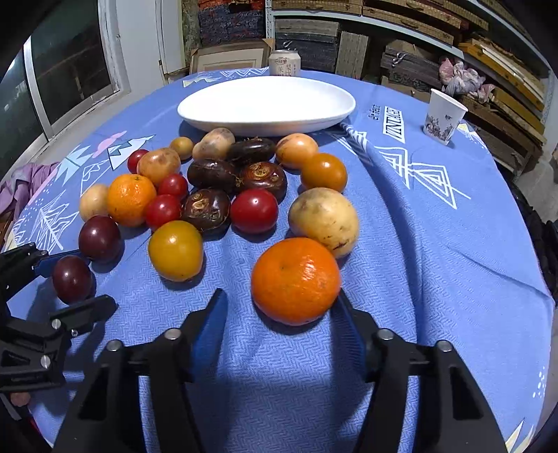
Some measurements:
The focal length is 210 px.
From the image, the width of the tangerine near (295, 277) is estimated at 4.4 cm.
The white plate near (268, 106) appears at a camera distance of 28.5 cm.
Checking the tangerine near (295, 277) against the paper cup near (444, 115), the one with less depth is the tangerine.
